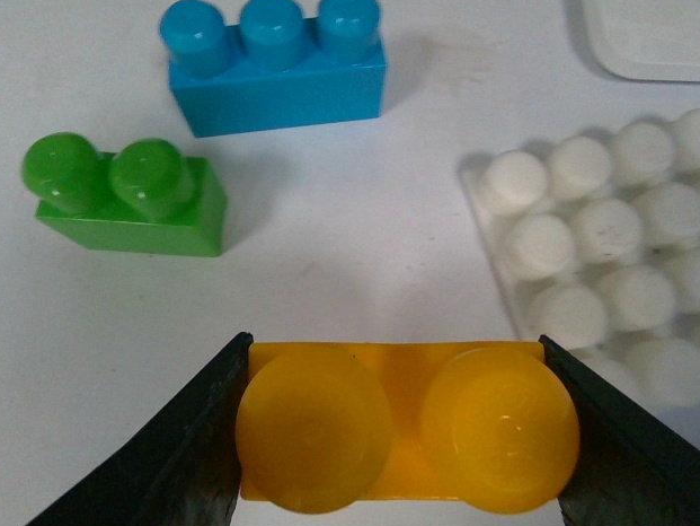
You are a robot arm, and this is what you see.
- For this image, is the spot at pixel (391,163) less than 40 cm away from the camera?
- Yes.
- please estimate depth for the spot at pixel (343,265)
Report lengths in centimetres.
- Approx. 20.9 cm.
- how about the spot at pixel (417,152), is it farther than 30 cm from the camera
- No.
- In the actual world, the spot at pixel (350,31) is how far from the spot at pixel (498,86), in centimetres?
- Approx. 10.3 cm.
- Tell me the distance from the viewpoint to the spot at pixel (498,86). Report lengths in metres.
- Approx. 0.244 m.
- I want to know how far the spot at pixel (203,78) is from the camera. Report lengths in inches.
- Approx. 7.4 in.
